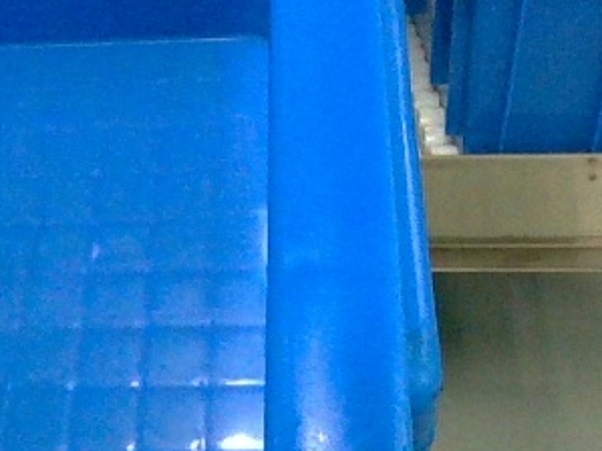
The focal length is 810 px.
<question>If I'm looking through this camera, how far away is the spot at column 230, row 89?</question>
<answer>0.316 m</answer>
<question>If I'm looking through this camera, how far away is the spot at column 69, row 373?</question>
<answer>0.251 m</answer>
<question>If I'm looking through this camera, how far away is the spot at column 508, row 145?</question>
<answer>0.638 m</answer>
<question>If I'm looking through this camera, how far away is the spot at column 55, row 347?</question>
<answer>0.256 m</answer>
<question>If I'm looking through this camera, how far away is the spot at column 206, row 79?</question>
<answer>0.318 m</answer>
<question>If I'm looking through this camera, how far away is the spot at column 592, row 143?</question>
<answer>0.628 m</answer>
